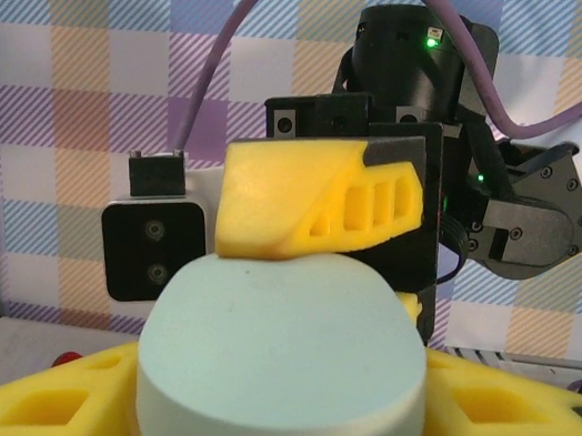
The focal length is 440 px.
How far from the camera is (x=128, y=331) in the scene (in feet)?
2.313

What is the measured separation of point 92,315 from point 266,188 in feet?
2.330

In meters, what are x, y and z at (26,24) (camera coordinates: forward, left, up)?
(0.590, 0.382, 0.279)

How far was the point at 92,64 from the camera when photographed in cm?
60.3

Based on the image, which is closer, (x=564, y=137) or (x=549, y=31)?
(x=564, y=137)

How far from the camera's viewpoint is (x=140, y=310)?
696 millimetres

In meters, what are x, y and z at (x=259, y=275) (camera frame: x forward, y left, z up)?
(0.075, 0.005, -0.010)

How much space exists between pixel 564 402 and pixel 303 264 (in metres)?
0.044

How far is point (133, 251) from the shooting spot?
16.7 centimetres

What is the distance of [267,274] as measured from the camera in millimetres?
75

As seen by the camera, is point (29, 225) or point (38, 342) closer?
point (38, 342)

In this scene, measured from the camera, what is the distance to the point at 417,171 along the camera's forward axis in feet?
0.394

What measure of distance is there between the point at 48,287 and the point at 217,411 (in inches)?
29.97

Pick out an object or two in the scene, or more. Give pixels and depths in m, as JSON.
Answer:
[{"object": "case", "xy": [281, 366], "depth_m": 0.054}]

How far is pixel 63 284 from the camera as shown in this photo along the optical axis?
691 millimetres

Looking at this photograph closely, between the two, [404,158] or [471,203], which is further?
[471,203]

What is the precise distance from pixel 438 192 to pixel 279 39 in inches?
20.04

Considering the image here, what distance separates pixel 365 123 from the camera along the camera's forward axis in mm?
149
